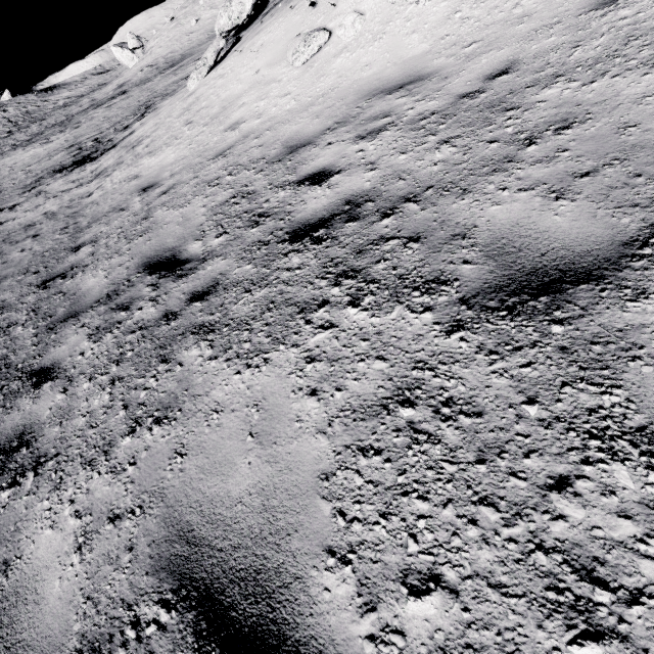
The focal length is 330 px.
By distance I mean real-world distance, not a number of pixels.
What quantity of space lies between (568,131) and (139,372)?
4.35 metres

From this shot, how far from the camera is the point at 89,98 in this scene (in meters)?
39.5

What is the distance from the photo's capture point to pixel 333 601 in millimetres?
1522

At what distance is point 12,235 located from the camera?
1013 centimetres

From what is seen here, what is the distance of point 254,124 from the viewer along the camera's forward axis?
6445mm

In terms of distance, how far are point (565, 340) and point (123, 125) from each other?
65.0 feet

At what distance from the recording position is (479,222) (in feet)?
8.24

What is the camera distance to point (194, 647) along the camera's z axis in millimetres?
1629

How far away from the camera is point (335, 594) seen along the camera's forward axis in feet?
5.04

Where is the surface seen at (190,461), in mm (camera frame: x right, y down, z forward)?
(-947, 933, 2270)

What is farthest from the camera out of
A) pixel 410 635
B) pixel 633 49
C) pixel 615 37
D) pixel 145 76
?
pixel 145 76

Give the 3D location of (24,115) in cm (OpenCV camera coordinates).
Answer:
(-4340, -3023, 4684)

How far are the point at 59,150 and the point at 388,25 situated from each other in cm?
2418

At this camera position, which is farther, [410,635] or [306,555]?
[306,555]

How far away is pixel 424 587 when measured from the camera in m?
1.43

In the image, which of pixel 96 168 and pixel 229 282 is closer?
pixel 229 282

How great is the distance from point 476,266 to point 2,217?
18.5 m

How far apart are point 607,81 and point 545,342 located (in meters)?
2.74

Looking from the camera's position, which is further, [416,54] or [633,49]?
[416,54]

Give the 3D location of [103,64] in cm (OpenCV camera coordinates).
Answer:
(-3977, -4669, 5825)

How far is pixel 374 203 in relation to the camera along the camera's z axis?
3.25 meters

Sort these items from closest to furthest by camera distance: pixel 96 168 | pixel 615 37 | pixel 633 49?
pixel 633 49 → pixel 615 37 → pixel 96 168

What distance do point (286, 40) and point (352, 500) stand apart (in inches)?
369
